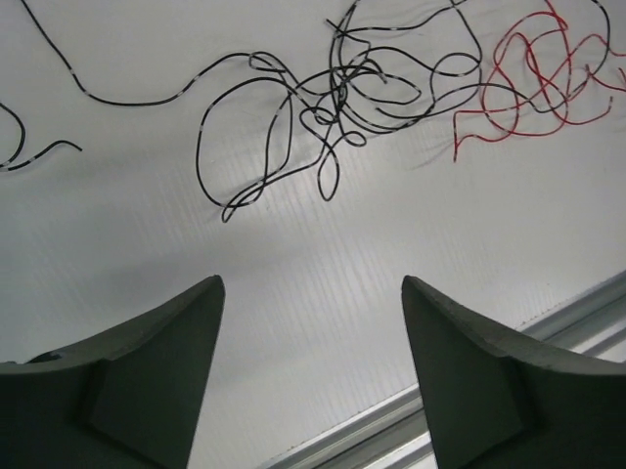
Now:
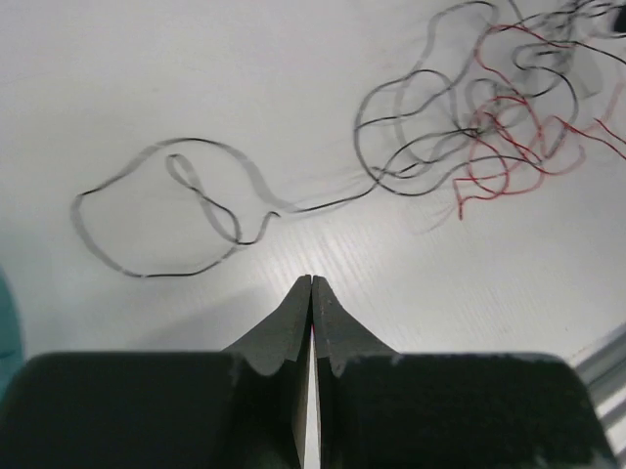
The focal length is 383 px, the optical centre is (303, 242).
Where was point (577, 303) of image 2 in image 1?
[564, 257]
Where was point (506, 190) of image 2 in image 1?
[515, 129]
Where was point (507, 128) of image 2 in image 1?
[535, 55]
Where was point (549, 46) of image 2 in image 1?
out of view
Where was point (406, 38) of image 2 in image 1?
out of view
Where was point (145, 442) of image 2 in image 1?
on the gripper
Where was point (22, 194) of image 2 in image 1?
out of view
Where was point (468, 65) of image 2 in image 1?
out of view
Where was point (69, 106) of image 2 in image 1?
out of view
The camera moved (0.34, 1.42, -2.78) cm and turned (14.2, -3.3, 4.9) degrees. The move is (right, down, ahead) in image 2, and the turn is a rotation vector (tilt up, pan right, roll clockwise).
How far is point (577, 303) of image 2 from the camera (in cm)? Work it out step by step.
Same point in image 1: (564, 257)
Lens distortion: too large to triangulate
Depth by eye ≈ 29.2 cm
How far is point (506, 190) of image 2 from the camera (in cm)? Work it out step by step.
Same point in image 1: (515, 129)
Lens distortion: too large to triangulate
Depth by eye ≈ 29.3 cm
